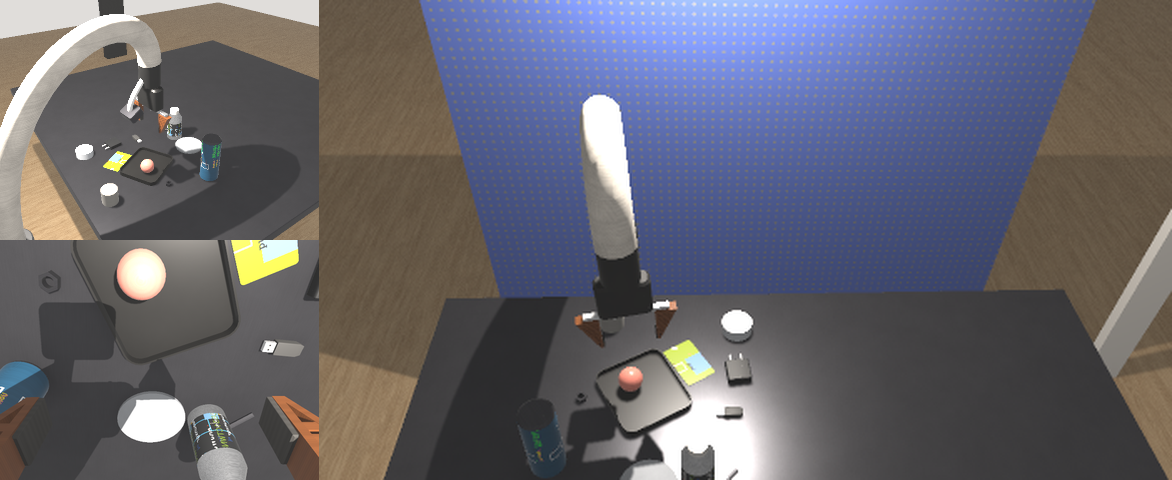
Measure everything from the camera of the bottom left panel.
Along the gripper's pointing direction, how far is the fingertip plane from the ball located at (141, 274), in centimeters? approximately 10.6 centimeters
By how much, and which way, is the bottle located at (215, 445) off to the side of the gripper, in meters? right 0.064 meters
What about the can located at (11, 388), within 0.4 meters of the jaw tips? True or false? true
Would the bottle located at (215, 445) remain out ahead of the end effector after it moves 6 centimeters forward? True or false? true
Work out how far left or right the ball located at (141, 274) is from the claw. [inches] left 0.4 inches
